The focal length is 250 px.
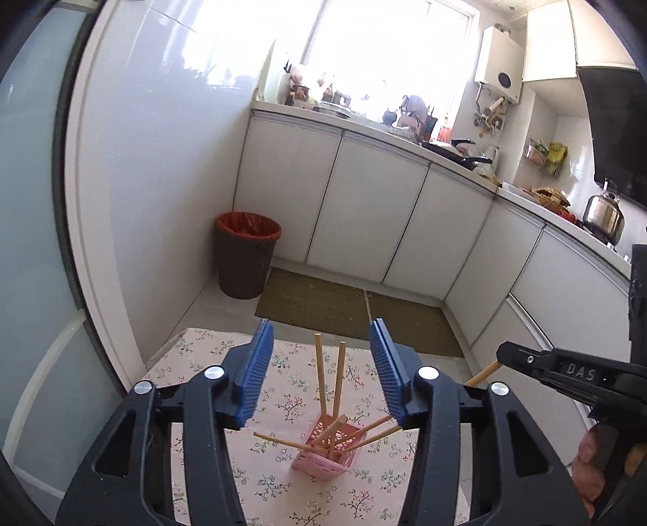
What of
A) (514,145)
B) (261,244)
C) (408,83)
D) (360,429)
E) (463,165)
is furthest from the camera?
(408,83)

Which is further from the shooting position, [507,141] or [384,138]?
[507,141]

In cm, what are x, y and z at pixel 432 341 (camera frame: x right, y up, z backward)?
(52.6, -37.5, -108.7)

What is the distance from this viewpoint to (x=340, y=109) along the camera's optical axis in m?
1.294

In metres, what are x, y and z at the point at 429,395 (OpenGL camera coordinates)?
(0.036, -0.045, -0.071)

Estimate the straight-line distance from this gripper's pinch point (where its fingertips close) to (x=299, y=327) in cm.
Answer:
86.2

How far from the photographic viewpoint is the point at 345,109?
4.305ft

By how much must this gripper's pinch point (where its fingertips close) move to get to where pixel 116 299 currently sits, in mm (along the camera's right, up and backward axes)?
(-311, -18, -145)

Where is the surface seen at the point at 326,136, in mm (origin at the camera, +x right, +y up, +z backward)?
(11, 529, -938)

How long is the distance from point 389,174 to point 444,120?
2.946 feet

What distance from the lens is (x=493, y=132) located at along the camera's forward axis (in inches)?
50.58

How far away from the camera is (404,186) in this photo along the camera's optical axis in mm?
1024

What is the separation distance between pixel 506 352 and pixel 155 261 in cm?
72.4

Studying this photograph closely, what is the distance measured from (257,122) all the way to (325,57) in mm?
897

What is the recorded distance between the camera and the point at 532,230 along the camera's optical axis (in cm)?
73.3

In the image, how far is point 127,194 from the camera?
0.372 meters

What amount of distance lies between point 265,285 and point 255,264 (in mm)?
213

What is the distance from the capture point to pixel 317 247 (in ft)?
3.893

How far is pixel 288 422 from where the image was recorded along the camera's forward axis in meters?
0.369

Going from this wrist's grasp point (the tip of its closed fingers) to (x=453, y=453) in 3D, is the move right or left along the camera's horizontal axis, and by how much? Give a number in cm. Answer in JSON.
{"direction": "right", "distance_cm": 3.4}

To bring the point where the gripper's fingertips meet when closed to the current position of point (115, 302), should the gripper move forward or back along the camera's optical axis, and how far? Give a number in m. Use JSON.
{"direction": "forward", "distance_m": 0.141}

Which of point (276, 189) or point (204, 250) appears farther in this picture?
point (276, 189)

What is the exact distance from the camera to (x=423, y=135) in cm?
135.9

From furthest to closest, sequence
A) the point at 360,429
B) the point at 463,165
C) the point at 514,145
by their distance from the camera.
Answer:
the point at 514,145 > the point at 463,165 > the point at 360,429

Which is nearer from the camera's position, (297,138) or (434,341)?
(297,138)

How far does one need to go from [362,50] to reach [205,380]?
1.894 meters

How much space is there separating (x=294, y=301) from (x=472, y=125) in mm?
1626
